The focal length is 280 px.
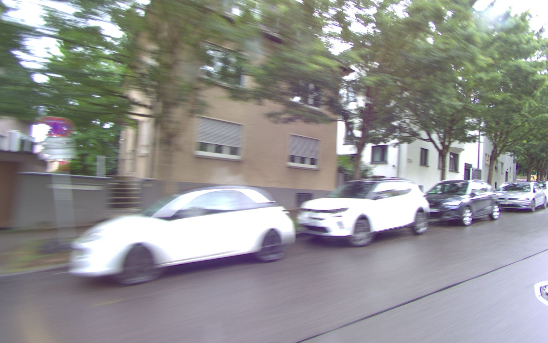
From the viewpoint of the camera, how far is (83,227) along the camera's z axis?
849 cm

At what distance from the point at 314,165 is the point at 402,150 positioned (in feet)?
25.1

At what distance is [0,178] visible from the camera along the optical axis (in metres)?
8.76

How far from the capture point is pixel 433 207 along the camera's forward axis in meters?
9.70

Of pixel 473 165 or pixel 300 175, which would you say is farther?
pixel 473 165

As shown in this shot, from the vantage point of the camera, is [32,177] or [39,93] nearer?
[39,93]

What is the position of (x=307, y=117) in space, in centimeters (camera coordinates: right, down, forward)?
(102, -176, 918)

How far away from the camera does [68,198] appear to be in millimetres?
8858

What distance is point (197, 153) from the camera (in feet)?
36.1

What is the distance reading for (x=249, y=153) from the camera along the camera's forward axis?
1237cm

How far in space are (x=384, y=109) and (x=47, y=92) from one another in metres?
11.2

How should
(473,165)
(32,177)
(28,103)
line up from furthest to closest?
(473,165) > (32,177) > (28,103)

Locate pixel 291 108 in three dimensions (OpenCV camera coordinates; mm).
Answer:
(484, -1979, 8920)

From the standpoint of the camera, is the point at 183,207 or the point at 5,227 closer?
the point at 183,207

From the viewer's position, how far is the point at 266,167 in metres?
12.9

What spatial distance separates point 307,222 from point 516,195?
13243mm

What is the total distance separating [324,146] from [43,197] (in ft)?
38.6

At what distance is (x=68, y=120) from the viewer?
807 cm

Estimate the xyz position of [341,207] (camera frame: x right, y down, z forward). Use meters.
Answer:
(1.55, 0.77, 6.65)

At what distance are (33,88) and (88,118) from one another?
6.10 feet

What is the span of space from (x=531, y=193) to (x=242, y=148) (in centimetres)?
1432

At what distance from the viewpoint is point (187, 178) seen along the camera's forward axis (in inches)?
428

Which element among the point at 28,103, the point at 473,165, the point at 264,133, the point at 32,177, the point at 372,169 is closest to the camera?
the point at 28,103
